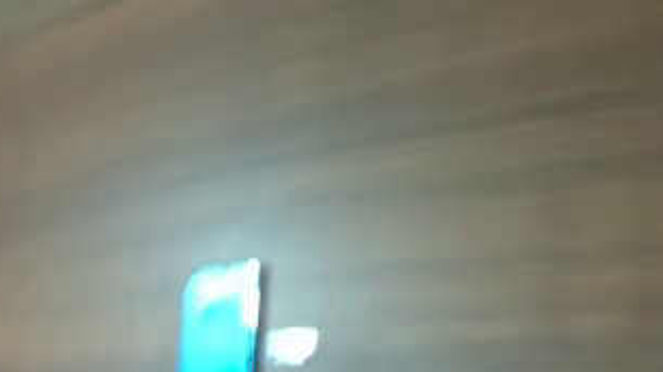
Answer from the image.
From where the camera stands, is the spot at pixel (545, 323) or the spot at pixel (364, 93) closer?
the spot at pixel (545, 323)

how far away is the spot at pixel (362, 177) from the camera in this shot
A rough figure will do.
54 centimeters

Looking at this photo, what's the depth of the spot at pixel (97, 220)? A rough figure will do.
69 centimeters

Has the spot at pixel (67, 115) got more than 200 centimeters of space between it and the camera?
no

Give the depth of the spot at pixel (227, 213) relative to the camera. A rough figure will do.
60 centimeters

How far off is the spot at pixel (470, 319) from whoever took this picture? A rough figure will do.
46 centimeters

